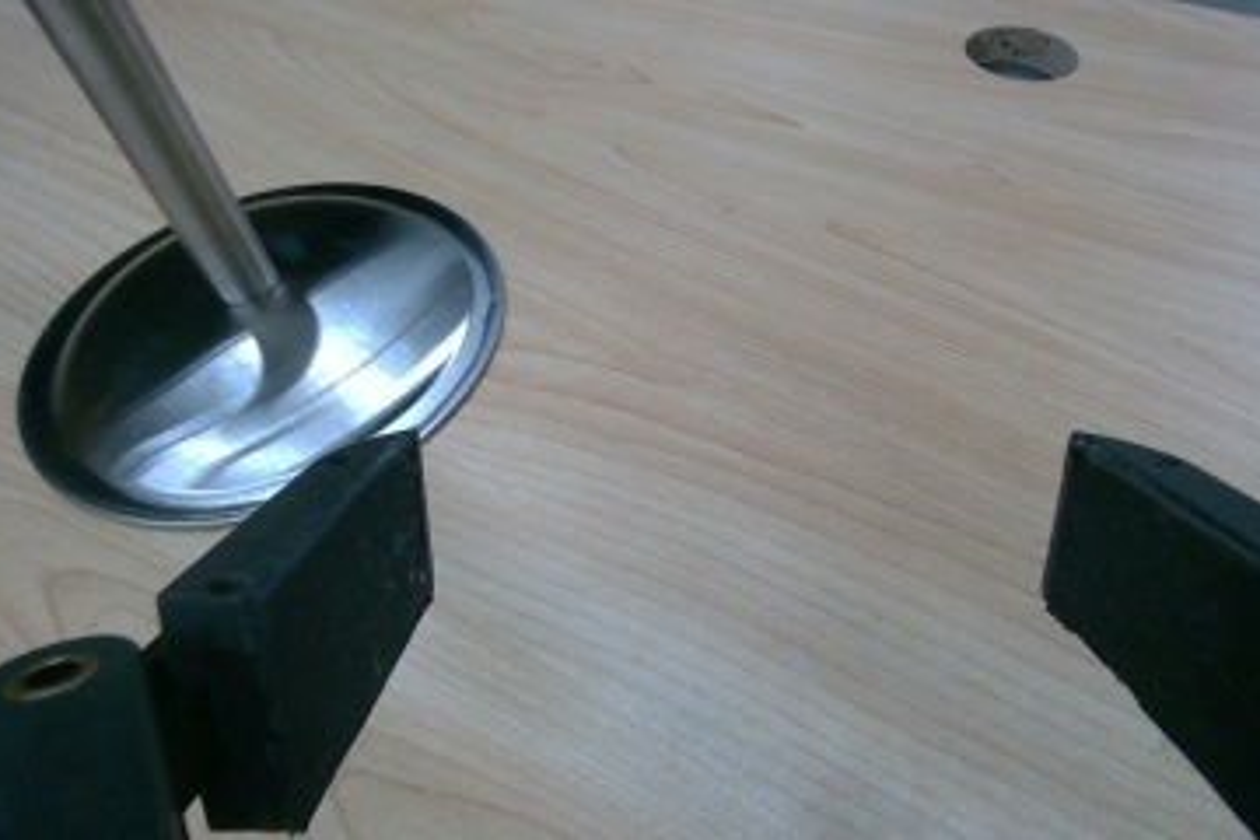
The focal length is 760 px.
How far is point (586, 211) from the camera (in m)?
0.278
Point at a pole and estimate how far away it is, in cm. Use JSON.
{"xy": [148, 141], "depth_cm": 18.3}
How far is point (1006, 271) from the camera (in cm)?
25.4
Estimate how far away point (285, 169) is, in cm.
29.8
